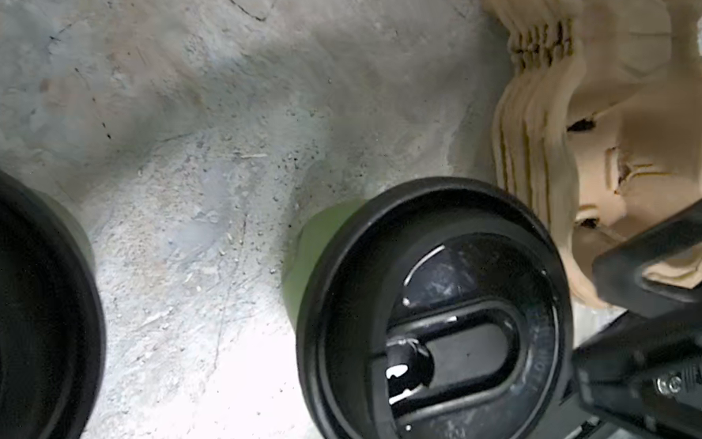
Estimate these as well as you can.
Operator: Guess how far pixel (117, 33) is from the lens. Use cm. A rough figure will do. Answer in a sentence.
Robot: I'd estimate 22 cm.
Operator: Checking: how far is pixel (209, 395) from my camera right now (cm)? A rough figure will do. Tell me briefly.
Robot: Looks like 25 cm.
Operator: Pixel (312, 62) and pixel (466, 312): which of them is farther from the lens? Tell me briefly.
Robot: Pixel (312, 62), I'd say.
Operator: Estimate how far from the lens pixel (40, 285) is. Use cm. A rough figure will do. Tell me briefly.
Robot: 12 cm, roughly.
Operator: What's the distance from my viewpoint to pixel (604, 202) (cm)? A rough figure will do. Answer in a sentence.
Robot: Pixel (604, 202) sits about 26 cm away.
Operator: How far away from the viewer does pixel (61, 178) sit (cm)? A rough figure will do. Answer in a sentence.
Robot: I'd say 22 cm.
